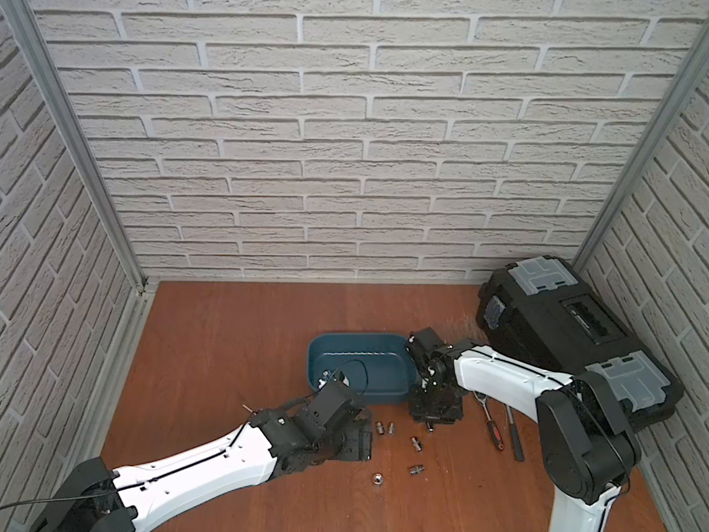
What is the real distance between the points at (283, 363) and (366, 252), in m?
0.376
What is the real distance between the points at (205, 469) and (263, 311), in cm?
70.5
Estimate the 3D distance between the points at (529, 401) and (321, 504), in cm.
46.8
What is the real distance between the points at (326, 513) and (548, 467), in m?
0.446
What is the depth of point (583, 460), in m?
0.514
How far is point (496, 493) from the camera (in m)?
0.877
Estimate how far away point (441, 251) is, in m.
1.200
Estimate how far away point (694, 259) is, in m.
0.834
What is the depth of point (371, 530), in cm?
83.2
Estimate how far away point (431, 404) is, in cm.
84.2
